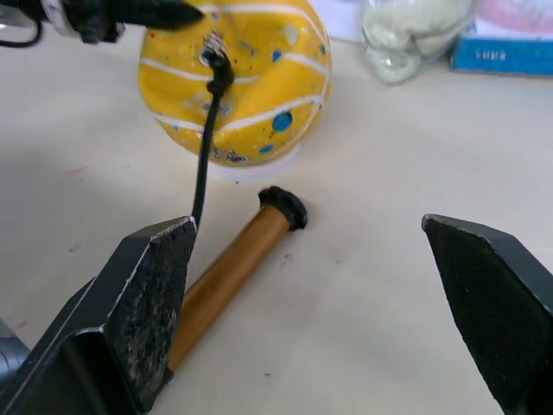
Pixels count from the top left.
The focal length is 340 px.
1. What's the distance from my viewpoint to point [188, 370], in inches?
8.9 inches
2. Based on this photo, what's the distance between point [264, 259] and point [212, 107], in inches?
5.2 inches
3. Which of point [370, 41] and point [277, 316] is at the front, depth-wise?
point [277, 316]
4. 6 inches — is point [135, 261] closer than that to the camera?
yes
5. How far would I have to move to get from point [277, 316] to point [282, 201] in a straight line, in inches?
3.4 inches
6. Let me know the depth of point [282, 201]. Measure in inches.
10.7 inches
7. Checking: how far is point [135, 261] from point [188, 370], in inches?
7.4 inches
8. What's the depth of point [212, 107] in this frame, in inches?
11.0 inches
